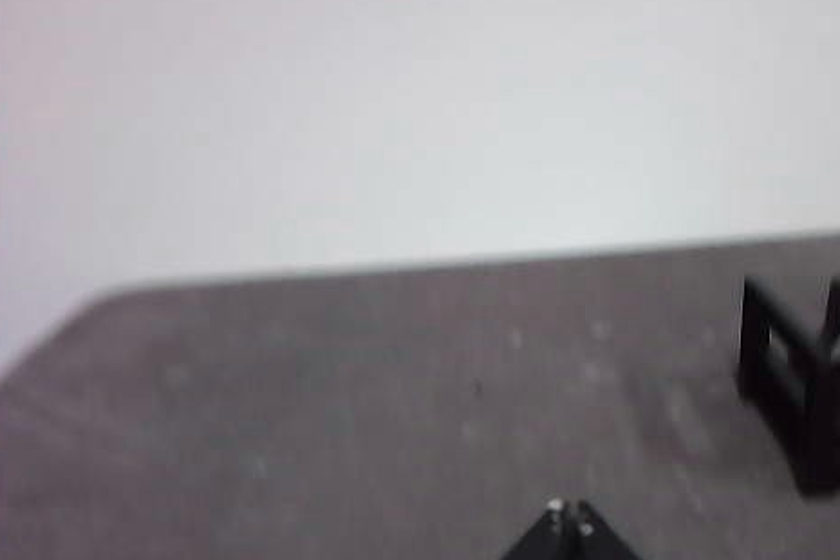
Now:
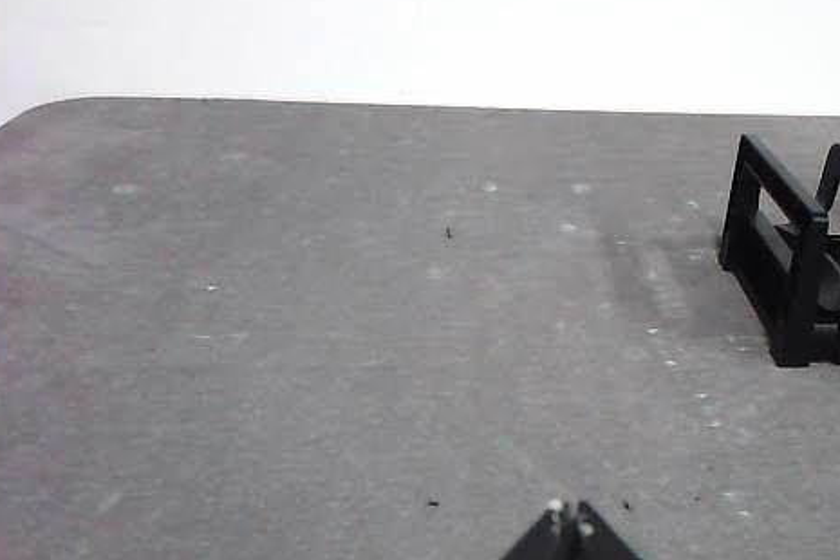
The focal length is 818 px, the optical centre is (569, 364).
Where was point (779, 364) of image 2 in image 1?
[805, 495]
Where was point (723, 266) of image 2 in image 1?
[742, 397]
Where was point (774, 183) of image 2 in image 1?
[779, 321]
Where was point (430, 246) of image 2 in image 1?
[461, 404]
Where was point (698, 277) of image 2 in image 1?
[719, 410]
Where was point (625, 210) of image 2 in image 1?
[644, 349]
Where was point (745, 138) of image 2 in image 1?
[748, 278]
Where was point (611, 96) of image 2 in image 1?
[623, 237]
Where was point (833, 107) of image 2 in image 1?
[837, 226]
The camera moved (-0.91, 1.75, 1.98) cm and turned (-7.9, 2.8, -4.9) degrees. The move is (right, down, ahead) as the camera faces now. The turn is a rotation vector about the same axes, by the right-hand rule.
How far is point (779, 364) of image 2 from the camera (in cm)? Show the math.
In image 1: (805, 495)
Lens distortion: small
Without the rotation = (805, 495) rotated by (7.9, -2.8, 4.9) degrees = (752, 398)
Shift in y = 398 - 364 = 34 px
Pixels from centre = 398 - 364 = 34 px
Depth = (focal length * move down - pixels from centre * move ahead) / shift = (818 * 1.75 - 34 * 1.98) / 34 = (1431.5 - 67.32) / 34 = 1364.18 / 34 = 40.1 cm
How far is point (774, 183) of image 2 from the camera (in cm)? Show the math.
In image 1: (779, 321)
Lens distortion: small
Without the rotation = (779, 321) rotated by (7.9, -2.8, 4.9) degrees = (747, 224)
Shift in y = 224 - 183 = 41 px
Pixels from centre = 224 - 364 = -140 px
Depth = (focal length * move down - pixels from centre * move ahead) / shift = (818 * 1.75 - (-140) * 1.98) / 41 = (1431.5 - (-277.2)) / 41 = 1708.7 / 41 = 41.7 cm
